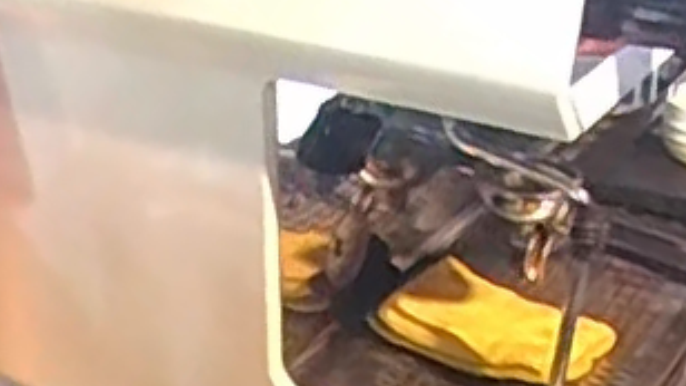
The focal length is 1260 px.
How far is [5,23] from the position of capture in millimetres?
711

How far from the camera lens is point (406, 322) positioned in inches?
29.03

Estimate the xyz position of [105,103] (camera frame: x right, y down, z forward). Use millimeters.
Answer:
(-132, -50, 695)

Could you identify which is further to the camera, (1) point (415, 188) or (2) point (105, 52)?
(1) point (415, 188)

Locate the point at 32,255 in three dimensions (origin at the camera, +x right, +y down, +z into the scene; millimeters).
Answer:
(-189, 38, 756)

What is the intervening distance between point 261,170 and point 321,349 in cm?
17.3

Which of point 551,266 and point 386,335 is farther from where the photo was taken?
point 551,266

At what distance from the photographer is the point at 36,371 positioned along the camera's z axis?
808 mm

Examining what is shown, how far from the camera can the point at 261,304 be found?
2.215 ft

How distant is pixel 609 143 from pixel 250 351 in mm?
376

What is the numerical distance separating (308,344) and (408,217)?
14.1 cm

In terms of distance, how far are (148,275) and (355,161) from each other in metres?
0.22

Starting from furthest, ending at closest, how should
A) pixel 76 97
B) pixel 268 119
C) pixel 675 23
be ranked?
pixel 76 97 → pixel 268 119 → pixel 675 23

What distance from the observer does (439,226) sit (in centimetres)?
87.5

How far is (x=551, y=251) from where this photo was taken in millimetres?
831

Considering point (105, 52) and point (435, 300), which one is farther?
point (435, 300)

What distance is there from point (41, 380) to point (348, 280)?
0.22 meters

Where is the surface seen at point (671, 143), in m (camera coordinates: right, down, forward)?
(0.237, -0.036, 0.939)

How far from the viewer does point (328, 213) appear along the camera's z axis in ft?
2.82

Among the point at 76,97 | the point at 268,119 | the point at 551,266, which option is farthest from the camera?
the point at 551,266

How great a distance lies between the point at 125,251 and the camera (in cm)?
70.7

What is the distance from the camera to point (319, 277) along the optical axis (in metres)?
0.76

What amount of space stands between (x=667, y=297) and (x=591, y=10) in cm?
30.9
